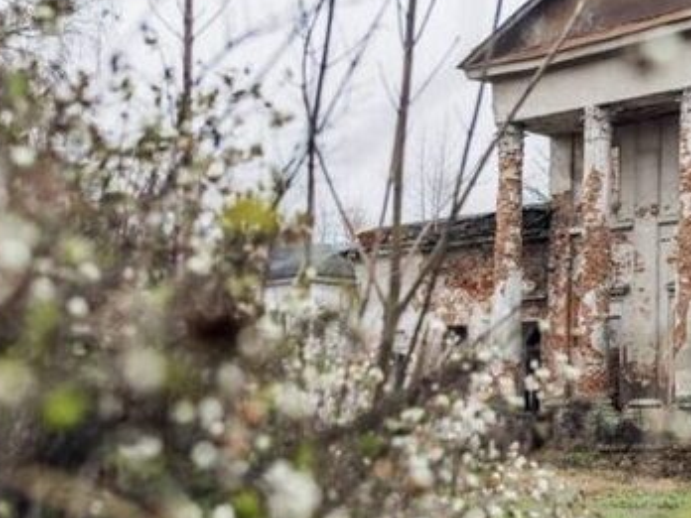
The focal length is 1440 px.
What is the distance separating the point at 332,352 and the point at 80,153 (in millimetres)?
1149

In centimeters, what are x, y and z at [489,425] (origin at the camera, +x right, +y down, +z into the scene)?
(56, 66, 563)

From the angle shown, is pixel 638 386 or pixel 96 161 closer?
pixel 96 161

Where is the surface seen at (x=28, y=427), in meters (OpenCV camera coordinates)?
(-0.58, 0.31, 2.70)

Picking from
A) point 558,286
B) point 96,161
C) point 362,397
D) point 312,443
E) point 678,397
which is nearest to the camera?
point 312,443

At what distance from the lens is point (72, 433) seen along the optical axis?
271 cm

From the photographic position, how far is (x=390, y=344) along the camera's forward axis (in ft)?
13.4

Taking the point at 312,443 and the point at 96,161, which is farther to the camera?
the point at 96,161

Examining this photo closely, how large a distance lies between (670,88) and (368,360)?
19.9 m

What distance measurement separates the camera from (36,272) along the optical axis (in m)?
2.81

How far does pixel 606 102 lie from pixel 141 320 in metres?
22.5

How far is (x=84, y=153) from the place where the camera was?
3.99m

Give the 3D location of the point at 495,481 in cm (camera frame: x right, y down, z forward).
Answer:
(68, 101, 648)

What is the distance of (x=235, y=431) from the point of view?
9.44ft

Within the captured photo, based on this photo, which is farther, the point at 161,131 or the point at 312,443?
the point at 161,131

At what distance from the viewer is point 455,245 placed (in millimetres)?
29551

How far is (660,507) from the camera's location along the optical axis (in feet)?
46.2

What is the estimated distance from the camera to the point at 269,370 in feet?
11.8

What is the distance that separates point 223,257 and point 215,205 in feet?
1.57

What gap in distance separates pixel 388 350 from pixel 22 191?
1331 mm

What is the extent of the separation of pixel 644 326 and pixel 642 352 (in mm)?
470

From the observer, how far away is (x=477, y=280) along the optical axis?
94.2 ft

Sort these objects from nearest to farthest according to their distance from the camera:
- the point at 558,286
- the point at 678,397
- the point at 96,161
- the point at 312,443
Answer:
the point at 312,443 → the point at 96,161 → the point at 678,397 → the point at 558,286
